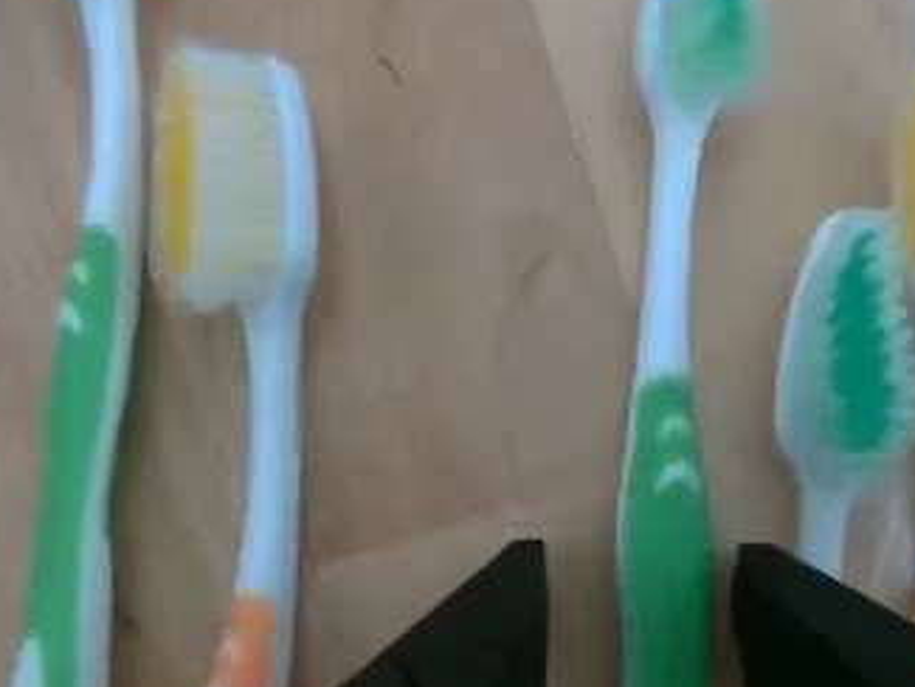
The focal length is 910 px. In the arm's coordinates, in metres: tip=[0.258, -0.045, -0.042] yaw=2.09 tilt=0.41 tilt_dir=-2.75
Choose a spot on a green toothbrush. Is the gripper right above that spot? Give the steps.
Green toothbrush: pixel (665, 449)
Spot straight below the gripper: (634, 578)
Gap right in the picture ≈ 0.003 m
Gap up in the picture ≈ 0.016 m
Picture right, in the arm's axes = (cos(yaw), sin(yaw)) = (cos(2.09), sin(2.09)) = (-0.496, 0.868)
Picture up, in the arm's axes = (-sin(yaw), cos(yaw)) = (-0.868, -0.496)
Move = gap right * picture right + gap up * picture up = 0.003 * (-0.496, 0.868) + 0.016 * (-0.868, -0.496) = (-0.015, -0.005) m
New position = tip + move = (0.258, -0.045) + (-0.015, -0.005) = (0.243, -0.050) m
Length of the move = sqrt((-0.015)^2 + (-0.005)^2) = 0.016 m
Lined up (within 0.02 m)? 0.016 < 0.02, so yes
